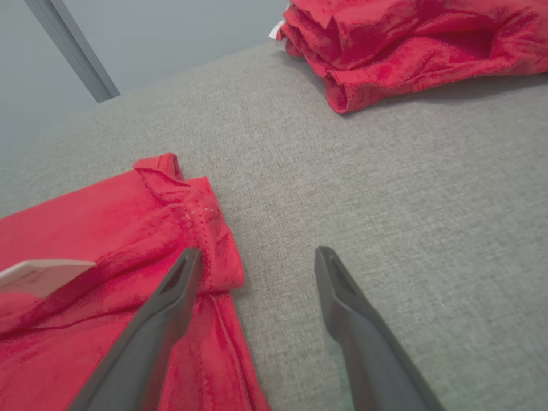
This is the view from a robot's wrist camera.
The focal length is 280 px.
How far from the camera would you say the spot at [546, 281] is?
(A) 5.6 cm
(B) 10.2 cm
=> B
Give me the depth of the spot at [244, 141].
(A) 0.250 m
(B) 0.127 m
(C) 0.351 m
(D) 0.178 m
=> D
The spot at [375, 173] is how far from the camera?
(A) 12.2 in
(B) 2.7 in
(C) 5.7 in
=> C
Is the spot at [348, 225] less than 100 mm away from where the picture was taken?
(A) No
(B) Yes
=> A
